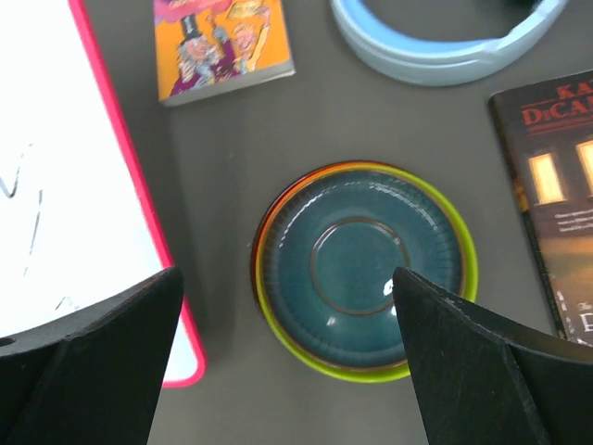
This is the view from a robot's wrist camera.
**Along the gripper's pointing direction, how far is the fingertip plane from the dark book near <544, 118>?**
15.0 cm

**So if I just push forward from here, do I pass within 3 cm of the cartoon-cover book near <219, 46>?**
no

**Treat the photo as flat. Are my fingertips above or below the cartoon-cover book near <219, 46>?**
below

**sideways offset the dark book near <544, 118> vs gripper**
right by 18.8 cm

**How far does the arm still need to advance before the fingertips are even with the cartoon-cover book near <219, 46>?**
26.1 cm

